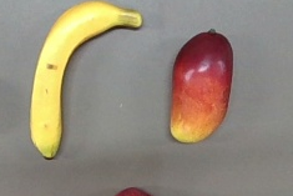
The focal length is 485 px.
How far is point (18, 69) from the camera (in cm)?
55.5
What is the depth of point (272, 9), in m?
0.536
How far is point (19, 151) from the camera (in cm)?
57.0
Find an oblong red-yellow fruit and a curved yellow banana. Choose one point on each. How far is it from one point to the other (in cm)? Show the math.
Oblong red-yellow fruit: at (200, 85), depth ~ 49.7 cm
Curved yellow banana: at (50, 77), depth ~ 52.0 cm
Difference in the image plane ~ 15.7 cm
Depth difference = 52.0 - 49.7 = 2.3 cm
Straight-line distance = sqrt(difference in the image plane**2 + depth difference**2) = sqrt(15.7**2 + 2.3**2) = 15.9 cm
